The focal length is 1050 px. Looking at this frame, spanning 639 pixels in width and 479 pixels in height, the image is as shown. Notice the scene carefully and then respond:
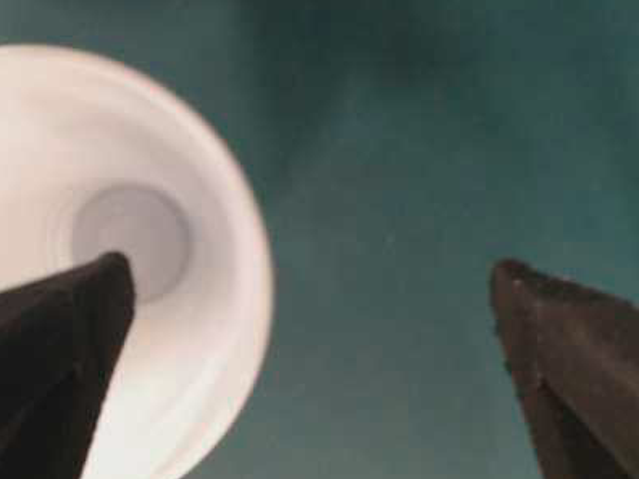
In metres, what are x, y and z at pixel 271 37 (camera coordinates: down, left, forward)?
(-0.047, 0.011, 0.244)

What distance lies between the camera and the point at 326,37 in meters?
0.244

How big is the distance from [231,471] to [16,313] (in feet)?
0.464

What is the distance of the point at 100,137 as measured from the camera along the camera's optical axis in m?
0.218

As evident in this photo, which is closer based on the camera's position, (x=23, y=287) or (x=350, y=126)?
(x=23, y=287)

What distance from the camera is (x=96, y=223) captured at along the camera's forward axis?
247mm

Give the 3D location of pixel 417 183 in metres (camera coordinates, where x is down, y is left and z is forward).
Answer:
(-0.013, -0.023, 0.246)

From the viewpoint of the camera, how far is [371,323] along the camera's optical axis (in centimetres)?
24.9

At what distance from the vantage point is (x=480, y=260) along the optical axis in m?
0.247

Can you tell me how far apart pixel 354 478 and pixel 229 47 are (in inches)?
4.20

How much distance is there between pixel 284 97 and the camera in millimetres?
245

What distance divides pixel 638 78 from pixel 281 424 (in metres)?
0.117

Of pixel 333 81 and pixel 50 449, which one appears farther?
pixel 333 81

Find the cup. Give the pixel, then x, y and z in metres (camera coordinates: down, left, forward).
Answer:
(26,260), at (0.005, 0.068, 0.242)

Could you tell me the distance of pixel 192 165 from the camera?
0.216 meters

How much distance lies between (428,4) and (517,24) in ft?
0.069

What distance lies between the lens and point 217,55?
24.5 centimetres
